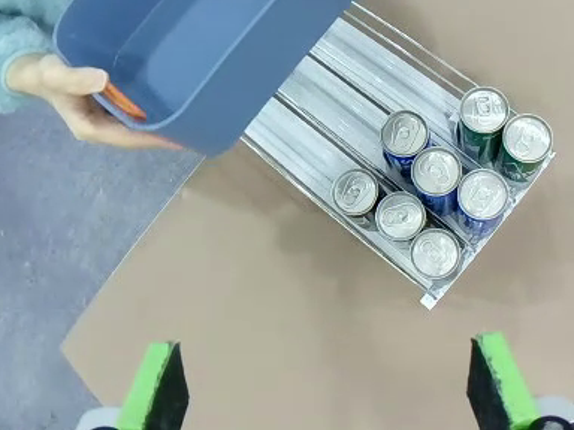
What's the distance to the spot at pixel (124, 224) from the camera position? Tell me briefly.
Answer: 183.1 cm or so.
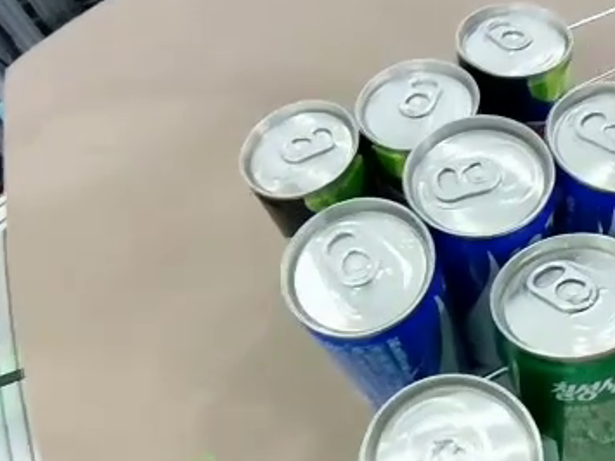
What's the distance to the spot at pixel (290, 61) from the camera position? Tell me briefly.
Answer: 48.9 cm or so.
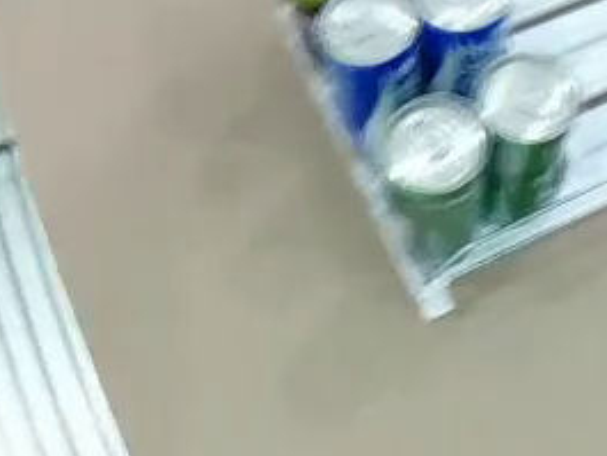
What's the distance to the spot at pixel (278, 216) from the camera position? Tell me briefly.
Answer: 55.3 cm or so.
